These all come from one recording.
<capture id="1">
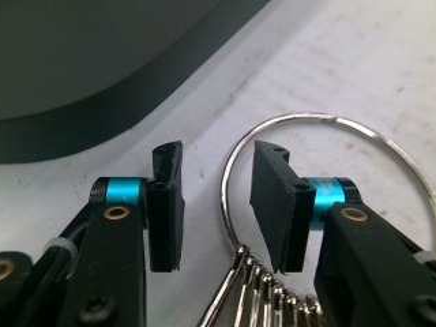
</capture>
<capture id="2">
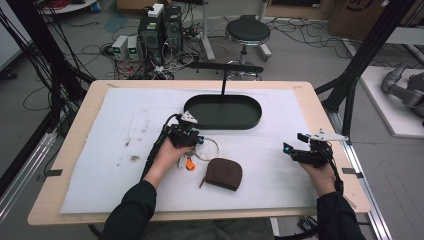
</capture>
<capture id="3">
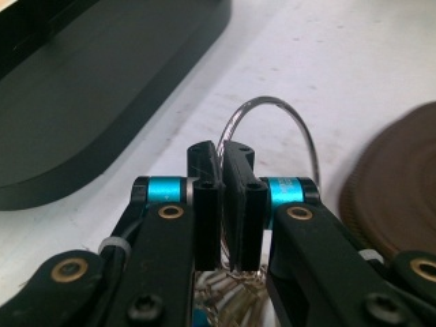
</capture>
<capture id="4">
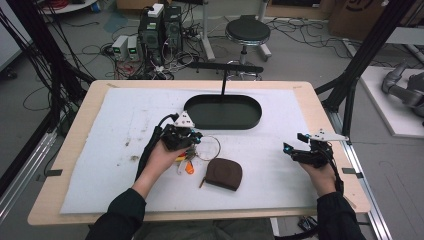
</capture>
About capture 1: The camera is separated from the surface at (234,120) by 13.4 centimetres.
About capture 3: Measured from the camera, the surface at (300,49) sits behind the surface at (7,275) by 9.6 centimetres.
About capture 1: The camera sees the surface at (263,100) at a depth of 14.1 centimetres.
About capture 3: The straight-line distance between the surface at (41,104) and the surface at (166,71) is 10.2 centimetres.
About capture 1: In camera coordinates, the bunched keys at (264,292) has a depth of 10.1 centimetres.
